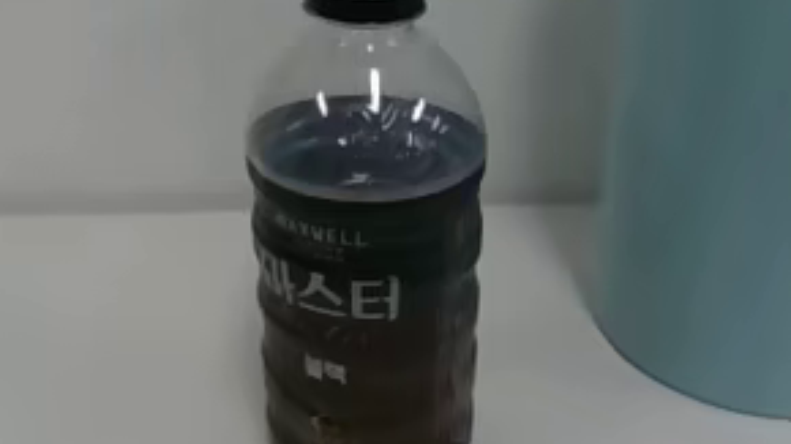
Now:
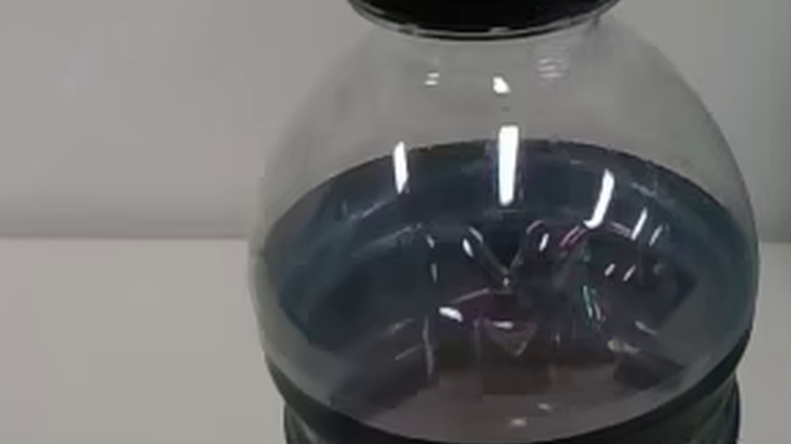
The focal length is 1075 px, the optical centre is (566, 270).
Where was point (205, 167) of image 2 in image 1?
[91, 160]
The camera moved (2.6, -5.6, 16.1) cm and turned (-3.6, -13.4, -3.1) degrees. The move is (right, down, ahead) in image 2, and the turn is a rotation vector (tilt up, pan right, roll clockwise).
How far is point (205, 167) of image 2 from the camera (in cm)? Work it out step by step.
Same point in image 1: (91, 160)
Lens distortion: small
Corrected for the turn = (91, 160) rotated by (3.6, 13.4, 3.1) degrees = (373, 84)
Shift in x = 373 - 205 = 168 px
Pixels from centre = 373 - 566 = -193 px
Depth = (focal length · move right - pixels from centre · move ahead) / shift = (1075 · 2.6 - (-193) · 16.1) / 168 = (2795 - (-3107.3)) / 168 = 5902.3 / 168 = 35.1 cm
